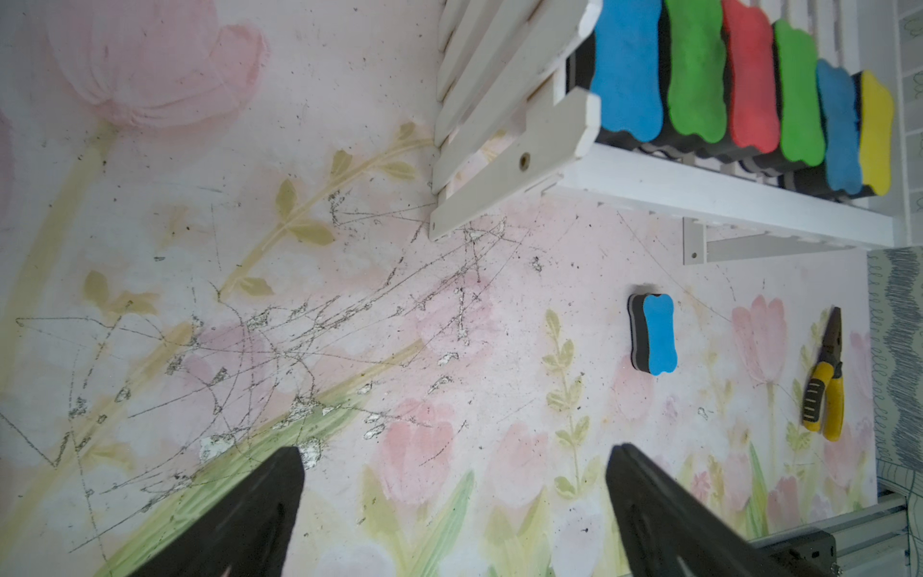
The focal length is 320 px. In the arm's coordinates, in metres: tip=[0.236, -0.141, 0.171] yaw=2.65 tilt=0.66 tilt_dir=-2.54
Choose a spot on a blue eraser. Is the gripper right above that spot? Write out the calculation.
Blue eraser: pixel (649, 307)
Spot straight below the gripper: (385, 376)
Error right in the picture ≈ 0.243 m
Error up in the picture ≈ 0.048 m
Picture right, in the arm's axes = (cos(yaw), sin(yaw)) = (cos(2.65), sin(2.65)) = (-0.882, 0.472)
Picture up, in the arm's axes = (-sin(yaw), cos(yaw)) = (-0.472, -0.882)
Move = error right * picture right + error up * picture up = 0.243 * (-0.882, 0.472) + 0.048 * (-0.472, -0.882) = (-0.237, 0.072) m
Target = tip + move = (0.236, -0.141) + (-0.237, 0.072) = (-0.001, -0.069) m
Length of the move = sqrt((-0.237)^2 + 0.072^2) = 0.248 m
Lined up (within 0.02 m)? 0.248 >= 0.02, so no
